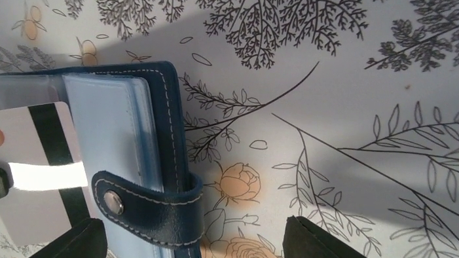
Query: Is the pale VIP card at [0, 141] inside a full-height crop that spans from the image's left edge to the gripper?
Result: yes
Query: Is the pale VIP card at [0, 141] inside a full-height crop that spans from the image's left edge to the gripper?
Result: yes
